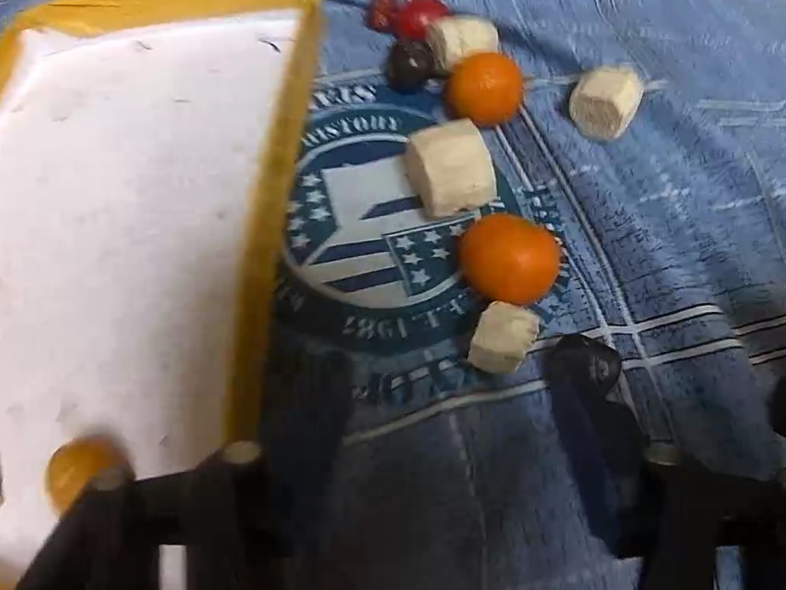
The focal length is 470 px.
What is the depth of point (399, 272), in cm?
17.3
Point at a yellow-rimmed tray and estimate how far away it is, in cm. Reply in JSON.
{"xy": [281, 139], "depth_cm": 16.5}
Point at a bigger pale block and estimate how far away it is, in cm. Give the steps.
Location: (451, 177)
Edges: (436, 125), (462, 212)
Span in the image = sqrt((462 - 436)**2 + (212 - 125)**2) = 91 px
Real span ~ 3.4 cm
Depth = focal length * real span / span in the image = 470 * 3.4 / 91 = 17.6 cm
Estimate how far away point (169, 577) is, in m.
0.107
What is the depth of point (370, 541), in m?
0.124
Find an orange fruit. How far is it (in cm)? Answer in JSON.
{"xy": [77, 465], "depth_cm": 10.2}
